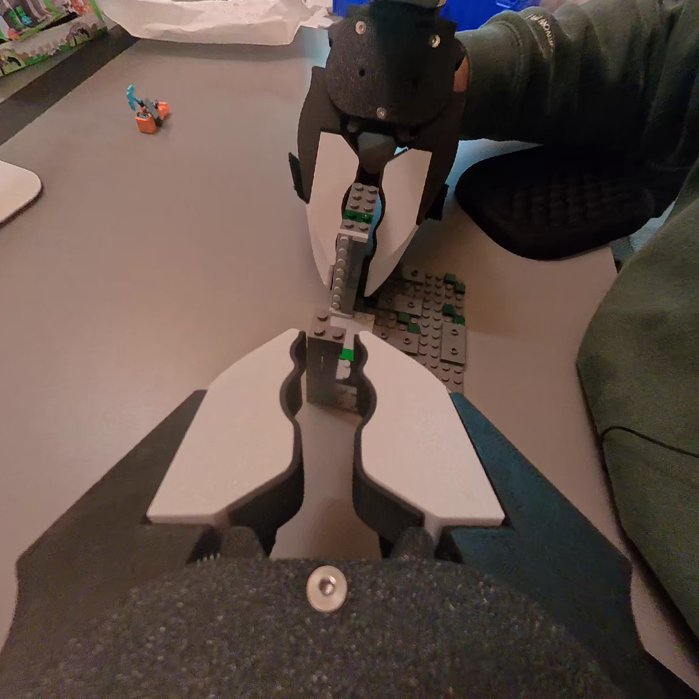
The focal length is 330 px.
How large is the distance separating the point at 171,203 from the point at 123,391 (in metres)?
0.175

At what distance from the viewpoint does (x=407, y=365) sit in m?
0.107

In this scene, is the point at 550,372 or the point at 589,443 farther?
the point at 550,372

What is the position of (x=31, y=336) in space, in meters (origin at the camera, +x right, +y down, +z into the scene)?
(-0.206, -0.008, 0.206)

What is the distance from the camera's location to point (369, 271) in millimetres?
221

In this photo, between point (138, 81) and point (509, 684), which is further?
point (138, 81)

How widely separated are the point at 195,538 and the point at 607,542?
208mm

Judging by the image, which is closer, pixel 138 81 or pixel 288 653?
pixel 288 653

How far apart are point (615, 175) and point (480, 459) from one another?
405mm

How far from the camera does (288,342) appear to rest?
11.5 centimetres

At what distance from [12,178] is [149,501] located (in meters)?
0.365

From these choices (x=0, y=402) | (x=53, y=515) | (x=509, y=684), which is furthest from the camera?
(x=0, y=402)

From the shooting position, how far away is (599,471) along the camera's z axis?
8.24 inches

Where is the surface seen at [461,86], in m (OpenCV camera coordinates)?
(0.081, -0.192, 0.256)

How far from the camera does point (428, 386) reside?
98 mm

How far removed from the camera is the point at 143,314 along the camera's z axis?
0.225m

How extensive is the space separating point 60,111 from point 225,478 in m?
0.465

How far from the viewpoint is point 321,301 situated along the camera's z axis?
0.249 meters

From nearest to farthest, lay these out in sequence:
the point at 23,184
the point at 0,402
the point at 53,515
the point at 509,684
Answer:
the point at 509,684
the point at 53,515
the point at 0,402
the point at 23,184

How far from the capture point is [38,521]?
0.157 meters

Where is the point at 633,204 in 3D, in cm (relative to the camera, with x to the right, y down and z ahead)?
(25.9, -13.1, 32.4)

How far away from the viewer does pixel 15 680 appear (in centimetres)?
3.9

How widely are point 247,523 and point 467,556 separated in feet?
0.133
